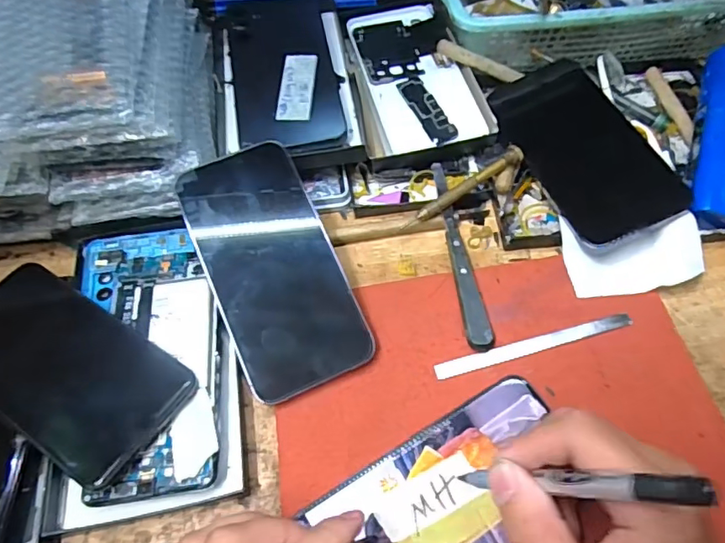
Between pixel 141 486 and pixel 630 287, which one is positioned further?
pixel 630 287

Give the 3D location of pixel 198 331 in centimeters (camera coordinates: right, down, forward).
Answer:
(-10.1, 3.7, 33.7)

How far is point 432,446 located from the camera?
0.30 metres

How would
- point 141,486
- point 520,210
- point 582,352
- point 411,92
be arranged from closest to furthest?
1. point 141,486
2. point 582,352
3. point 520,210
4. point 411,92

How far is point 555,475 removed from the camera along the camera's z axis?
0.23m

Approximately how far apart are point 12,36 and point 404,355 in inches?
11.77

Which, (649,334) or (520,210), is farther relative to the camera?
(520,210)

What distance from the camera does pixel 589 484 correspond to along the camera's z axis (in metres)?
0.21

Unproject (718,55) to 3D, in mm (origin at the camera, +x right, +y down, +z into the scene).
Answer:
(253, -153, 372)

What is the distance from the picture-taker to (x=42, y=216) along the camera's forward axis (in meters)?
0.39

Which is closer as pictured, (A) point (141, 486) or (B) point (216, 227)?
(A) point (141, 486)

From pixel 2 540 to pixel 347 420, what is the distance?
18.1 centimetres

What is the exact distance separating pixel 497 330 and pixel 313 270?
123mm

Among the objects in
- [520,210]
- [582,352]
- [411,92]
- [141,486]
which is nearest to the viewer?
[141,486]

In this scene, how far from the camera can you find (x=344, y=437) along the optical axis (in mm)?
312

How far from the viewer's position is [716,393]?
31.9 cm

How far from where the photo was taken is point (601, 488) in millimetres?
205

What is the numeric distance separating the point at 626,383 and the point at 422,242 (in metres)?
0.16

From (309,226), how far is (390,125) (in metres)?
0.12

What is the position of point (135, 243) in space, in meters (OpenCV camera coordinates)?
(-0.158, -0.019, 0.382)

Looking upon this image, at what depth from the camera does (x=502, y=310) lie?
13.73 inches

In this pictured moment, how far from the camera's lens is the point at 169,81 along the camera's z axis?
34.5 centimetres

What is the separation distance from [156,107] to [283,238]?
0.11 meters
